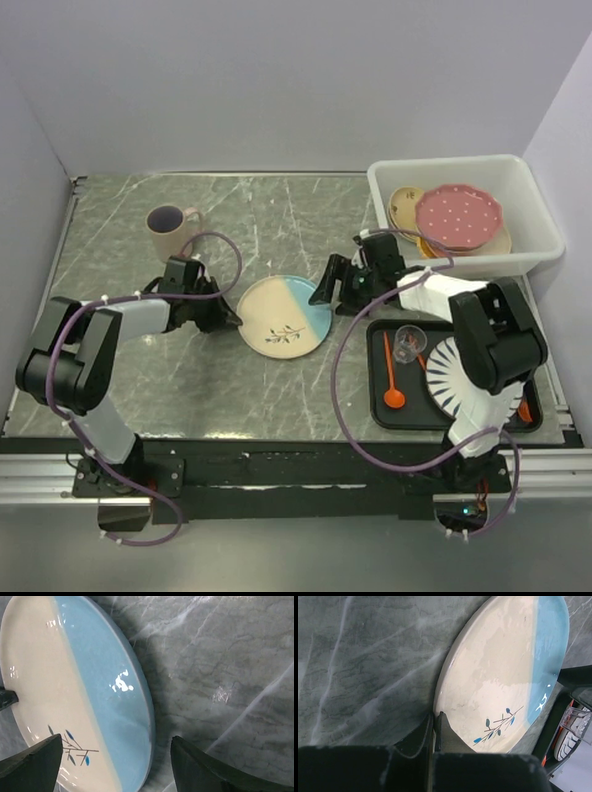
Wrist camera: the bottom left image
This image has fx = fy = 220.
[request] Please say if the cream-and-blue plate at 78,686 is on the left or right of the tool.
[reply] left
[request] Along the viewing direction, how far away is the cream-and-blue plate at 78,686? A rough figure will do.
[reply] roughly 192 millimeters
